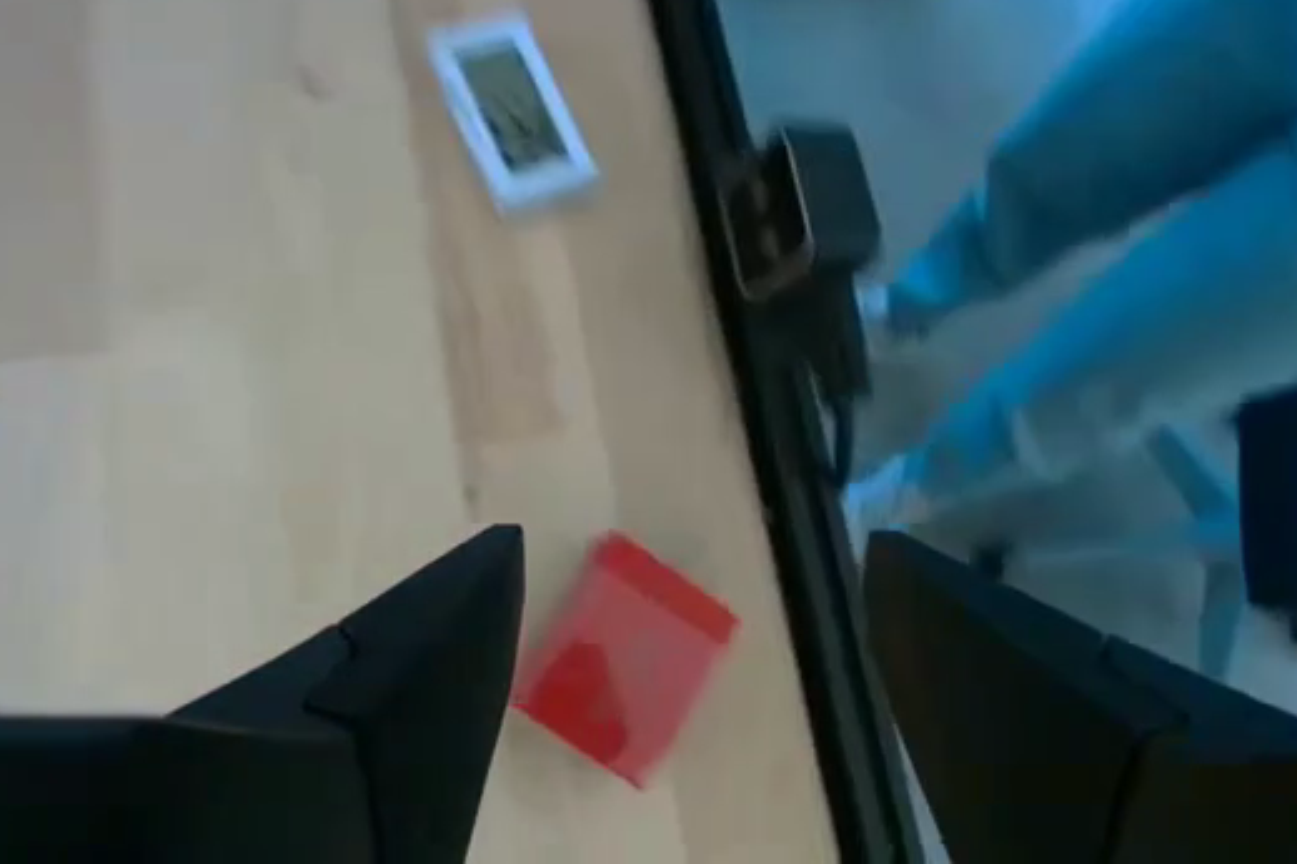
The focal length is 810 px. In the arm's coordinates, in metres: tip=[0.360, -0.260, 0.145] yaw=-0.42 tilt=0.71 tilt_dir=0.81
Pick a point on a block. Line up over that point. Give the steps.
Block: pixel (614, 659)
Where the gripper would land: (522, 629)
Error right in the picture ≈ 0.021 m
Error up in the picture ≈ -0.010 m
Picture right, in the arm's axes = (cos(yaw), sin(yaw)) = (cos(-0.42), sin(-0.42)) = (0.913, -0.408)
Picture up, in the arm's axes = (-sin(yaw), cos(yaw)) = (0.408, 0.913)
Move = error right · picture right + error up · picture up = 0.021 · (0.913, -0.408) + (-0.010) · (0.408, 0.913) = (0.015, -0.018) m
New position = tip + move = (0.360, -0.260) + (0.015, -0.018) = (0.375, -0.278) m
Distance to move = √(0.015² + (-0.018)²) = 0.023 m
Lined up to begin with (within 0.02 m)? 0.023 ≥ 0.02, so no
